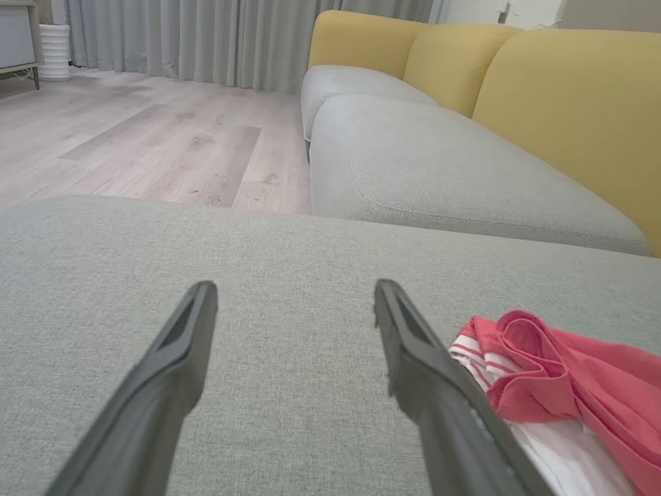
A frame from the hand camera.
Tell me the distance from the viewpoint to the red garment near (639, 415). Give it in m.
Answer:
0.222
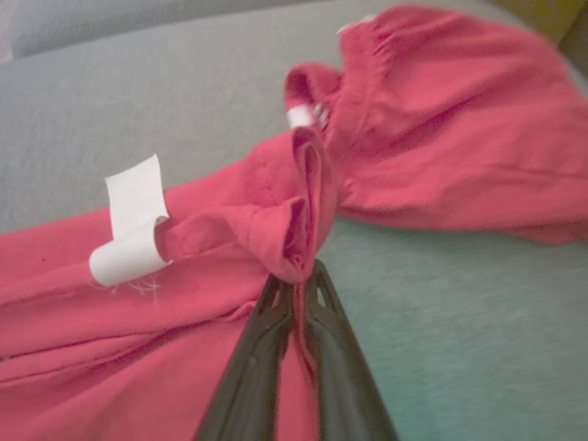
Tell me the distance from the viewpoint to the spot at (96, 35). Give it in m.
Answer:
0.422
